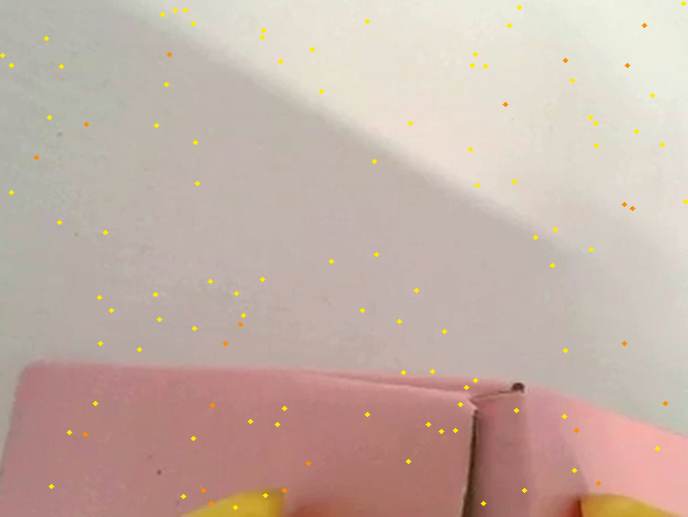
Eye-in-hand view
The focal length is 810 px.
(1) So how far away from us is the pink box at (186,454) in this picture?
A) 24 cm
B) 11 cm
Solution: B
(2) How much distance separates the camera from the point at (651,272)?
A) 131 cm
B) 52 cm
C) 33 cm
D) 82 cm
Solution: C
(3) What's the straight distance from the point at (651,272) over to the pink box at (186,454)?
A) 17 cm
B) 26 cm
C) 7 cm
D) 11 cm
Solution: B
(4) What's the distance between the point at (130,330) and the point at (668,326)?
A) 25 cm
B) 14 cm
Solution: A
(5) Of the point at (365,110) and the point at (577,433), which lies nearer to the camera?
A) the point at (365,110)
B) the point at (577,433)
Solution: B
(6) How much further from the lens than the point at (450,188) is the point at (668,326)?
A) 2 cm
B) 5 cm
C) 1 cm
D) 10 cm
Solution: D
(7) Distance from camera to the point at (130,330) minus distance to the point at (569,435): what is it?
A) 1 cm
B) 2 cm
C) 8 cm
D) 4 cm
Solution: C
